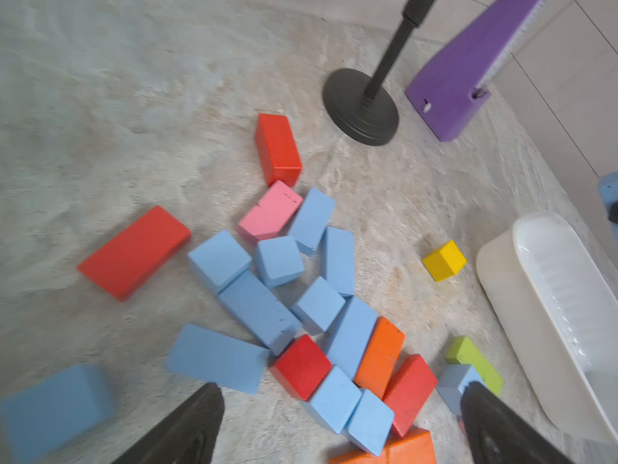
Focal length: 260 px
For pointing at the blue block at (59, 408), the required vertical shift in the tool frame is down.
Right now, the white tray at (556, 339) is 26.7 centimeters from the gripper tips.
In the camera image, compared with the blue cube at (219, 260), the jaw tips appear lower.
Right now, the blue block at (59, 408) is 13.8 centimeters from the gripper tips.
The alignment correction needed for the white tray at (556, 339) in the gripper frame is 21.0 centimeters right and 10.7 centimeters down.
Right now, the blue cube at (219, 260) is 12.3 centimeters from the gripper tips.
